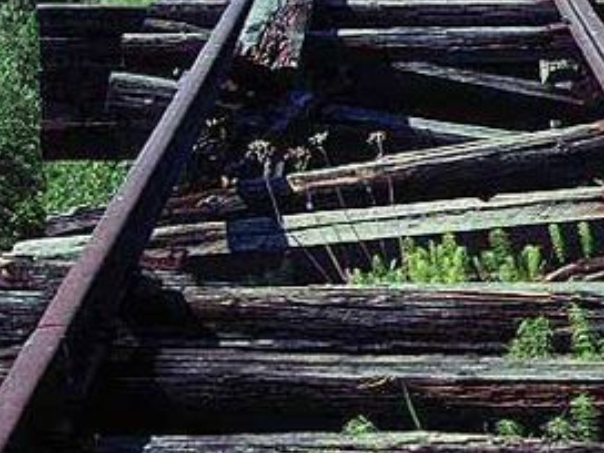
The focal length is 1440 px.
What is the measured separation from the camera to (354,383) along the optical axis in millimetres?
2740

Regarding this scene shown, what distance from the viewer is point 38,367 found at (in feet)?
8.20

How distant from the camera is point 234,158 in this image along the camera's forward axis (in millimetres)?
4429

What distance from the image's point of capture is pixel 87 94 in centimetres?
671

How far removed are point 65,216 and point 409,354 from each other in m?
1.31

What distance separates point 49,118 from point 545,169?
3.05m

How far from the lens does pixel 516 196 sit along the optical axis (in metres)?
4.01

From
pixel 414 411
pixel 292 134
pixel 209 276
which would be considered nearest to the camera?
pixel 414 411

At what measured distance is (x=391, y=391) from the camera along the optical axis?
2725 mm

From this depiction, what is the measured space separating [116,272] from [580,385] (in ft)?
3.40

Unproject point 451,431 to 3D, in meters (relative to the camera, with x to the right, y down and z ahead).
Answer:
(0.28, 0.39, 2.72)

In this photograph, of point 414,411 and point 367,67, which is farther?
point 367,67

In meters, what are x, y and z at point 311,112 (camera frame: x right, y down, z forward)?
(0.04, -0.40, 5.00)

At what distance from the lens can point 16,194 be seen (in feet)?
105

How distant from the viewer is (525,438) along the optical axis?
2534mm

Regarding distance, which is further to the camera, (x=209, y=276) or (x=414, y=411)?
(x=209, y=276)

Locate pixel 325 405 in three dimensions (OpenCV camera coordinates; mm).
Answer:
(45, 340, 2751)

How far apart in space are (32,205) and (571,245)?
2746 centimetres

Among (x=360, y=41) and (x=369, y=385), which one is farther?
(x=360, y=41)

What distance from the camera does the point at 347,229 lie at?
3901mm

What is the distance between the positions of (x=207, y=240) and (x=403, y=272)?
0.53m

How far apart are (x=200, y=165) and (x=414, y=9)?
72.9 inches

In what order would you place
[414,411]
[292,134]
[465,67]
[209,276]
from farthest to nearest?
[465,67] > [292,134] > [209,276] > [414,411]
